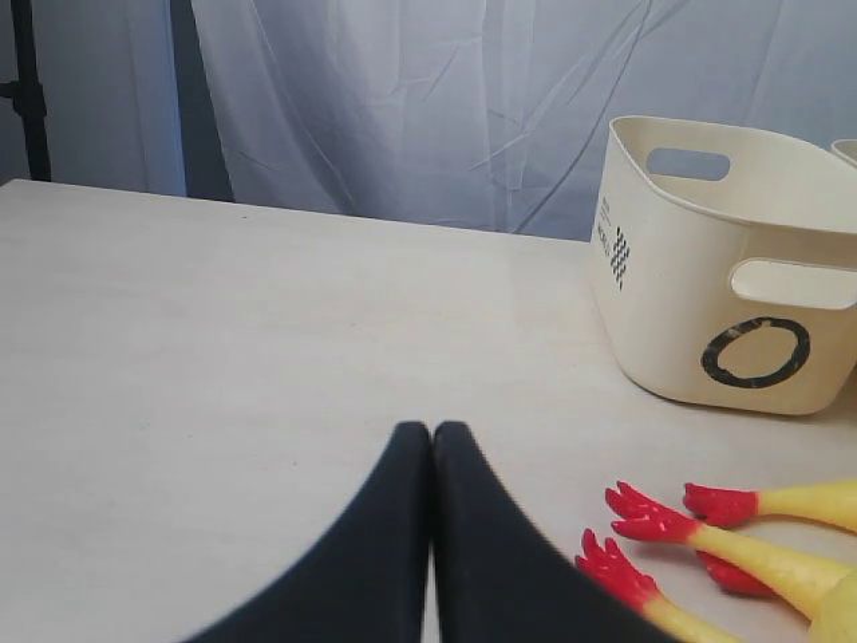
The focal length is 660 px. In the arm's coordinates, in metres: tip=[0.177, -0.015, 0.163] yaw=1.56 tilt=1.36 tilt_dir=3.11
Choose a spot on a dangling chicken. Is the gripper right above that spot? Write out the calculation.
Dangling chicken: at (820, 586)
Where the gripper would land: below the image
Error right in the image ≈ 0.191 m
Error up in the image ≈ 0.093 m
Image right, in the arm's axes = (cos(yaw), sin(yaw)) = (cos(1.56), sin(1.56)) = (0.011, 1.000)
Image up, in the arm's axes = (-sin(yaw), cos(yaw)) = (-1.000, 0.011)
Move = error right × image right + error up × image up = 0.191 × (0.011, 1.000) + 0.093 × (-1.000, 0.011) = (-0.091, 0.192) m
Goal = tip + move = (0.177, -0.015) + (-0.091, 0.192) = (0.086, 0.177) m
Distance to move = √((-0.091)² + 0.192²) = 0.212 m
Lined up (within 0.02 m)? 0.212 ≥ 0.02, so no
